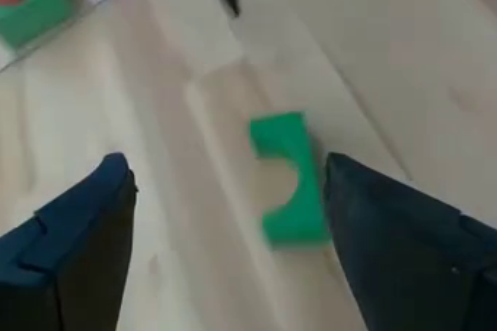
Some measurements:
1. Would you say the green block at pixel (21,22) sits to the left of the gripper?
Yes
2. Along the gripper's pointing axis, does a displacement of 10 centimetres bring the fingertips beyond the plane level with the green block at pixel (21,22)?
No
